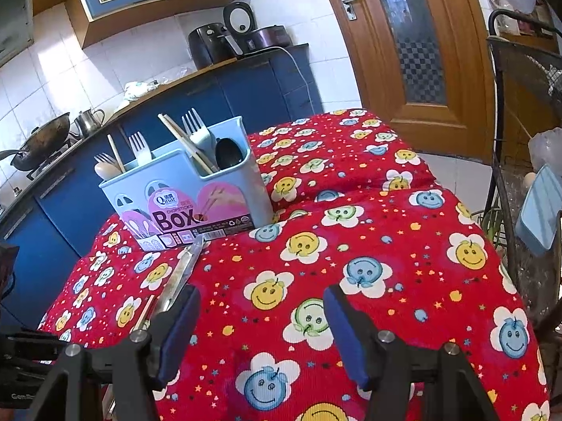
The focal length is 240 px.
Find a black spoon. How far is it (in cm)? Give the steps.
Position in the image: (228, 153)
Endpoints: (215, 156), (239, 148)
Span in pixels = √((239 - 215)² + (156 - 148)²) = 25 px
Physical span ≈ 2.8 cm
Distance = focal length × physical span / span in pixels = 240 × 2.8 / 25 = 26.9 cm
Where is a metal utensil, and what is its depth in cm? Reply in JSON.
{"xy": [138, 144], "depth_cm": 27.3}
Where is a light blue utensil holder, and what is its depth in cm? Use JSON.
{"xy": [166, 201], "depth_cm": 24.4}
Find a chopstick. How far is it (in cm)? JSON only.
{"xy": [168, 123], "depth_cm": 24.7}
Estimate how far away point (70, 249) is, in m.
0.628
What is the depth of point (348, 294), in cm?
15.4
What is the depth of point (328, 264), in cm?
18.0
